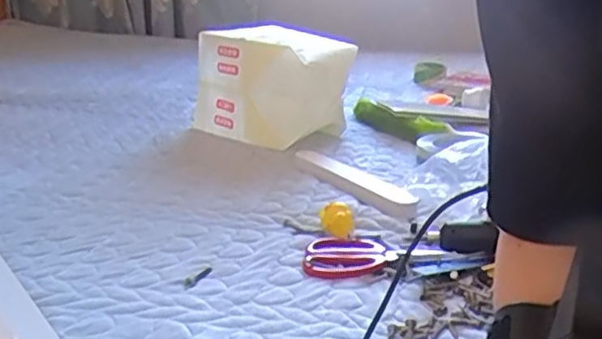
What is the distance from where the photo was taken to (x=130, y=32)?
2172 mm

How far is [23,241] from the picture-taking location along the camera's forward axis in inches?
27.48

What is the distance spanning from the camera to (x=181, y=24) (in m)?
2.191

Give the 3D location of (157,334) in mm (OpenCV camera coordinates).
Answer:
(-118, 136, 530)

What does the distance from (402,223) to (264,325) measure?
279 millimetres

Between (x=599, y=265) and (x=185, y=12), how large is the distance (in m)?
2.031

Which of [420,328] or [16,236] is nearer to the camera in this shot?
[420,328]

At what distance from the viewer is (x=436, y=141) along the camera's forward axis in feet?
3.312

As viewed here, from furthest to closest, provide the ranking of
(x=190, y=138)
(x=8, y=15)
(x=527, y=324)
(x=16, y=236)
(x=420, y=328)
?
(x=8, y=15), (x=190, y=138), (x=16, y=236), (x=420, y=328), (x=527, y=324)

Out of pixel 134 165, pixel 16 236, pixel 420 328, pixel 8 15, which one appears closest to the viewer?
pixel 420 328

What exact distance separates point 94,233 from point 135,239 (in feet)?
0.160

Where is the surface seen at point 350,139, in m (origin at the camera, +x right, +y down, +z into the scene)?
(0.086, -0.051, 1.119)

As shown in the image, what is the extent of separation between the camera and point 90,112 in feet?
4.174

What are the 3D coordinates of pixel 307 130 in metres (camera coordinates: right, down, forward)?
(0.011, -0.066, 1.076)

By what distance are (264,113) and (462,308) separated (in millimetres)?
562

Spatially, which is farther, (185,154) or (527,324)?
(185,154)

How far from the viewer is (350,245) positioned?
2.347 ft

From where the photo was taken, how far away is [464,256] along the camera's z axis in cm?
68.9

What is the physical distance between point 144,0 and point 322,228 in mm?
1653

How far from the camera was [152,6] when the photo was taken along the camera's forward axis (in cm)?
217.8

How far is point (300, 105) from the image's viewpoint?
1061mm

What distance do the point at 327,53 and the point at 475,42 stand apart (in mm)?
1305

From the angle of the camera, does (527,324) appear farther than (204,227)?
No
